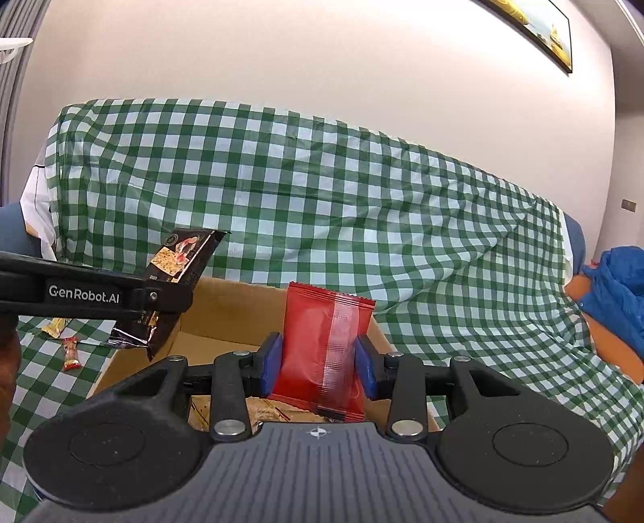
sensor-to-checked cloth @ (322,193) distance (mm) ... 650
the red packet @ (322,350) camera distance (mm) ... 142
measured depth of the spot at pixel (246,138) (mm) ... 600
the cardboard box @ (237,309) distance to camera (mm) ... 418
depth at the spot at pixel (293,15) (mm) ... 633
